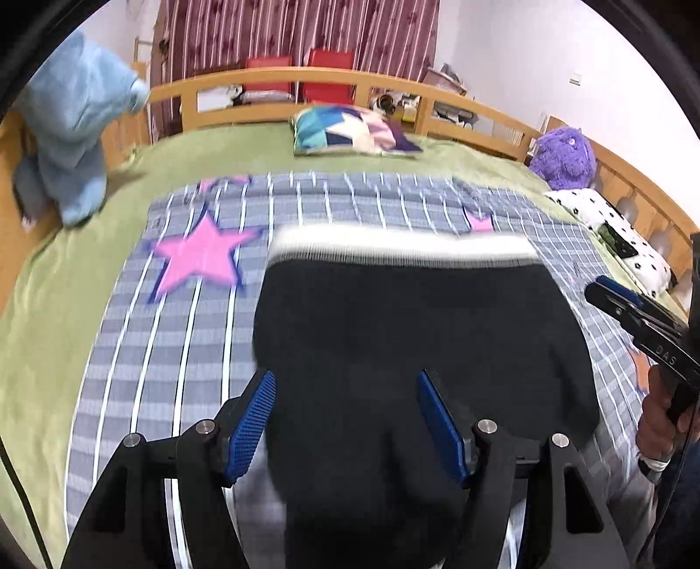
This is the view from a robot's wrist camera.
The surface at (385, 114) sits 153.1 centimeters from the camera.
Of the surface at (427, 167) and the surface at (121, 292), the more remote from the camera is the surface at (427, 167).
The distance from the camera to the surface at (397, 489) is 12.2 centimeters.
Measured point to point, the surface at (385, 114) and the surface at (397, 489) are 202.2 centimeters apart.
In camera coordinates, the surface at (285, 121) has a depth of 80.3 centimeters.
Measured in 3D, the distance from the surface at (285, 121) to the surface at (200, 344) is 92.6 centimeters.
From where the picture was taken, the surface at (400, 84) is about 76.4 centimeters away.
